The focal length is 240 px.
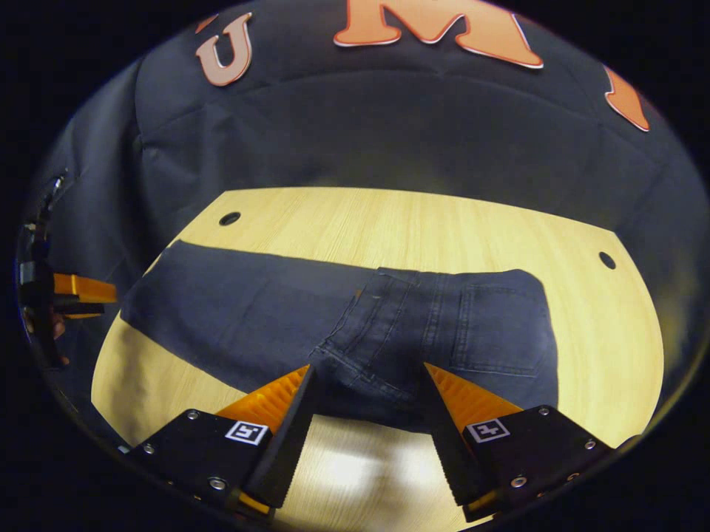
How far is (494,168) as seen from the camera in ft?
1.212

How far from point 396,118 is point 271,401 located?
46.5 centimetres

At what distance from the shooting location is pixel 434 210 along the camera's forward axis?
1.305ft

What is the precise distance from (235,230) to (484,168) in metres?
0.486

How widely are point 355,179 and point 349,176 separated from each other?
0.014 m

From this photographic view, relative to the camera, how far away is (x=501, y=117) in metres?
0.272

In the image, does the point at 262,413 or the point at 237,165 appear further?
the point at 237,165

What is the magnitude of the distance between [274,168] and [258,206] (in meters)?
0.106

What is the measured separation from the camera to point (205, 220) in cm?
42.2

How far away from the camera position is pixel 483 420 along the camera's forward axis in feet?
0.230

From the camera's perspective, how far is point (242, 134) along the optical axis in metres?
0.375

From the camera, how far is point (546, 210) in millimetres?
399

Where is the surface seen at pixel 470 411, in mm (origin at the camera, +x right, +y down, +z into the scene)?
(52, 76, 79)

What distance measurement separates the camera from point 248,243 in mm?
348

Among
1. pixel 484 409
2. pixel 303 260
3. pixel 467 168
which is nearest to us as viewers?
pixel 484 409

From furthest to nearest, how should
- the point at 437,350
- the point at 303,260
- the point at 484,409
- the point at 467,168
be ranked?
1. the point at 467,168
2. the point at 303,260
3. the point at 437,350
4. the point at 484,409

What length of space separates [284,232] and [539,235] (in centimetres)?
46.3

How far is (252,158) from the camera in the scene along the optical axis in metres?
0.430

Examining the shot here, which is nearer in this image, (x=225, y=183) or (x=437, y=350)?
(x=437, y=350)

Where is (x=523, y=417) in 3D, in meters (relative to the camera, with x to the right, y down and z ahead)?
(0.067, 0.069, 0.057)

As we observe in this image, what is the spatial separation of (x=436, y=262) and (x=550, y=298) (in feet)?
0.585

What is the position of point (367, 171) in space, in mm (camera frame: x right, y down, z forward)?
(24, -220, 450)

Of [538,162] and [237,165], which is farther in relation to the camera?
[237,165]
